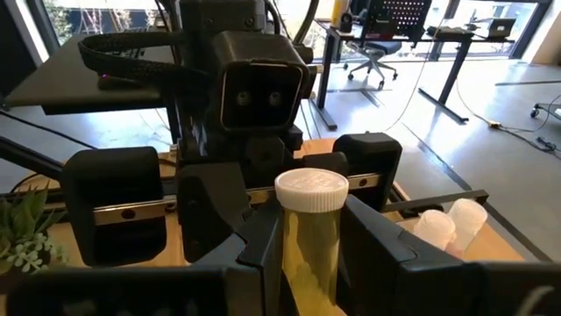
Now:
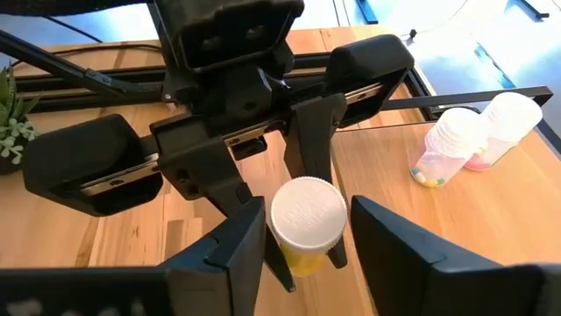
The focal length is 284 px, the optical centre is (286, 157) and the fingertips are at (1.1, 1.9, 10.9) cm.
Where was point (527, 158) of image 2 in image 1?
[487, 245]
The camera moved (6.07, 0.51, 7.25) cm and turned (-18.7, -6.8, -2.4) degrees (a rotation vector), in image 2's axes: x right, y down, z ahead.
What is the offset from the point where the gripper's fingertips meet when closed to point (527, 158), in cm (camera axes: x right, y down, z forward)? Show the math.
Match in image 1: (487, 245)
Lens distortion: small
With the camera's turn undone = (487, 245) rotated by (18.7, 6.8, 2.4) degrees = (527, 162)
Shift in y = 162 - 158 = 4 px, too small to triangulate
Depth ≈ 24.9 cm
Right of the camera ≈ 21.4 cm
Down from the camera ≈ 0.1 cm
Offset = (right, down, depth) - fingertips = (21.4, 0.1, 24.9) - (1.1, 1.9, 10.9) = (20.3, -1.8, 14.0) cm
Between the fingers? no
